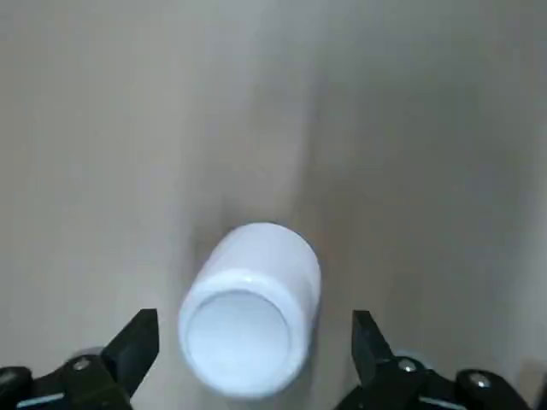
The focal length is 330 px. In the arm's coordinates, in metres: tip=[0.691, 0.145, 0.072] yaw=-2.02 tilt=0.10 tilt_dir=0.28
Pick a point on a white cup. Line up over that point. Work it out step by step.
White cup: at (248, 313)
Going straight down, the gripper lands at: (257, 317)
Gap right in the picture ~ -0.001 m
Gap up in the picture ~ 0.009 m
Picture right, in the arm's axes = (cos(yaw), sin(yaw)) = (cos(-2.02), sin(-2.02)) = (-0.434, -0.901)
Picture up, in the arm's axes = (-sin(yaw), cos(yaw)) = (0.901, -0.434)
Move = gap right * picture right + gap up * picture up = -0.001 * (-0.434, -0.901) + 0.009 * (0.901, -0.434) = (0.009, -0.003) m
Goal = tip + move = (0.691, 0.145) + (0.009, -0.003) = (0.700, 0.142) m
Length of the move = sqrt(0.009**2 + (-0.003)**2) = 0.009 m
Lined up already (within 0.02 m)? 0.009 < 0.02, so yes
